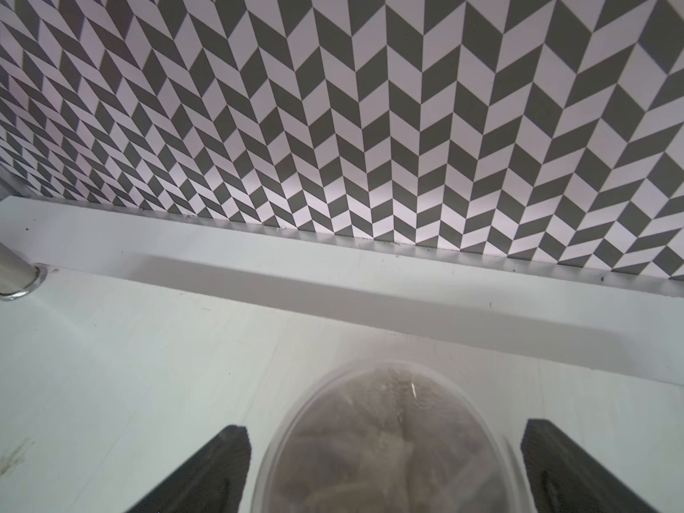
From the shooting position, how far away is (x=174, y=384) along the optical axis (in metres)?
0.17

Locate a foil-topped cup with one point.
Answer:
(381, 444)

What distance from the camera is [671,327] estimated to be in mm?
212

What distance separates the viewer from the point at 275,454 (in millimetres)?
85

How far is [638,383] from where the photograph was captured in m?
0.14

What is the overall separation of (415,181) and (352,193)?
6.7 centimetres

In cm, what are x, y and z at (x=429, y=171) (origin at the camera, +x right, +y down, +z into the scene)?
(7.8, -6.9, 24.7)

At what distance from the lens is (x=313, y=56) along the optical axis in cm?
21.7

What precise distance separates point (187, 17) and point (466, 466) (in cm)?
30.8

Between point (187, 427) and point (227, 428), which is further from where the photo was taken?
point (187, 427)

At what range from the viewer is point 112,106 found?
31.4 centimetres

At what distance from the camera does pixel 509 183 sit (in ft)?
0.75

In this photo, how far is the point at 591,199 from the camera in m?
0.21

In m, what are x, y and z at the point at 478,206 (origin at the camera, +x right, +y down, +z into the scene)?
(0.126, -0.043, 0.253)

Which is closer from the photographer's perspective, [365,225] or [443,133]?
[443,133]

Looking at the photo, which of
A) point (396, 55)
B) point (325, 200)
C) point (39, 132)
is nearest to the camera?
point (396, 55)

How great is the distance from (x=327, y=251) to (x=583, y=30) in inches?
10.02

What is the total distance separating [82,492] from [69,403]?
5.1 cm
